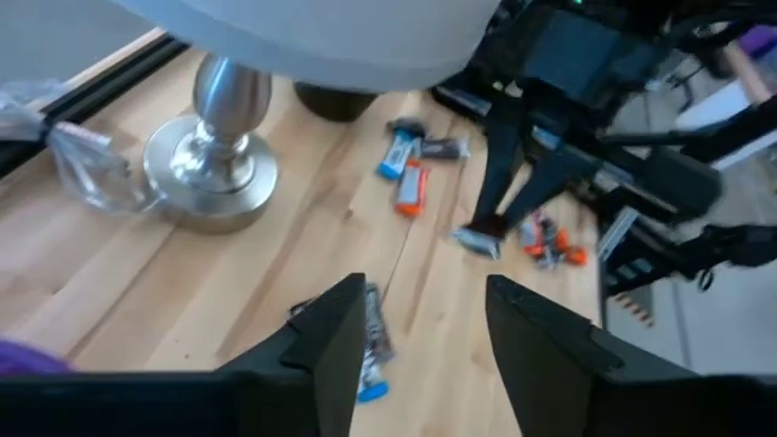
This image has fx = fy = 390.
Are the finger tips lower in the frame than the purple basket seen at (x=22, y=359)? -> no
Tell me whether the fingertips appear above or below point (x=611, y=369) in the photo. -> above
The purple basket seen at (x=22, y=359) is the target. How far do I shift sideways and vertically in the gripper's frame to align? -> 20.1cm to the left; 8.0cm down
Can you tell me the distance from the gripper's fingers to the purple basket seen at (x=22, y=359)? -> ~22.6cm
